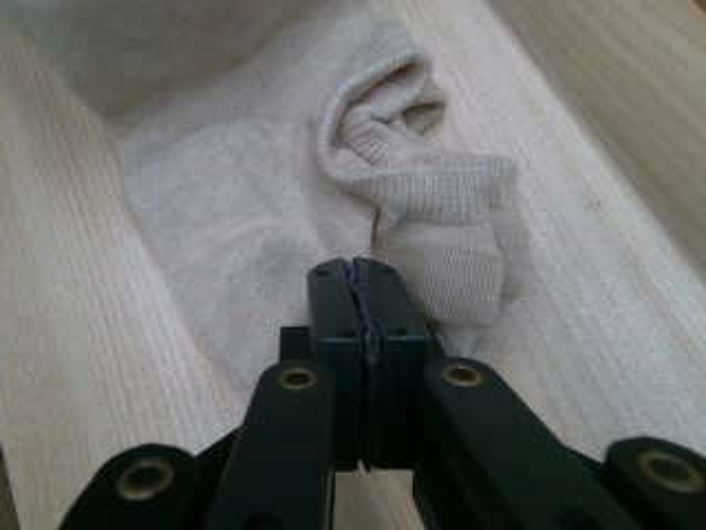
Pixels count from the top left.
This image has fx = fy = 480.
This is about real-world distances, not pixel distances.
How far from the spot at pixel (122, 144) is the spot at pixel (435, 133)?
8.8 cm
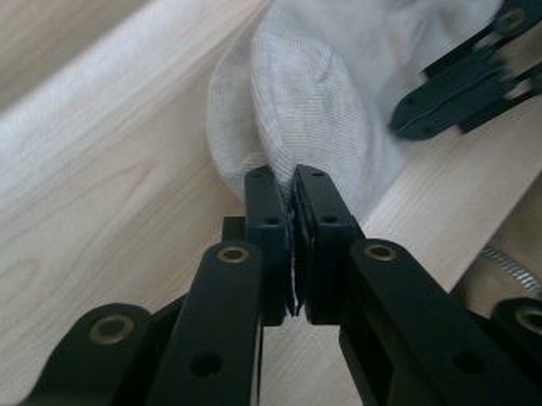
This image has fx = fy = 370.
How far from the spot at pixel (221, 19) is the spot at pixel (541, 384)?
14.1 cm
